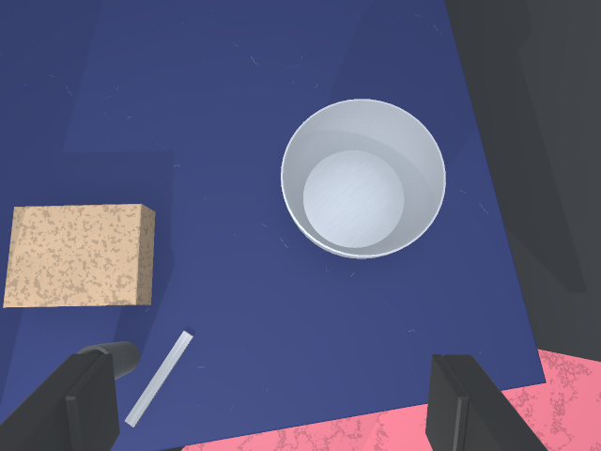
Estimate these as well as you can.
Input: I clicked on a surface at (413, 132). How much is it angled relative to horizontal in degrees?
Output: 86
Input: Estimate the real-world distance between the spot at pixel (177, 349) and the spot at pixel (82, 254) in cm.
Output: 12.2
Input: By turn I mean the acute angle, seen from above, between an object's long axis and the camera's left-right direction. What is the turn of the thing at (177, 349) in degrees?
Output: 58
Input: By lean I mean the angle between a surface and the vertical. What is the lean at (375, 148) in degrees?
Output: 23
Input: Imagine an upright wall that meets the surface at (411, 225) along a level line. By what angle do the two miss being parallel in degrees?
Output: 15
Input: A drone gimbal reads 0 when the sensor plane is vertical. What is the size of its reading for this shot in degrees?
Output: 79
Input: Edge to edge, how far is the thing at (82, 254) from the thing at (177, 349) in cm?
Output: 4.2
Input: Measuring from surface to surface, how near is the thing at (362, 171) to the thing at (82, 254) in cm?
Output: 13.4
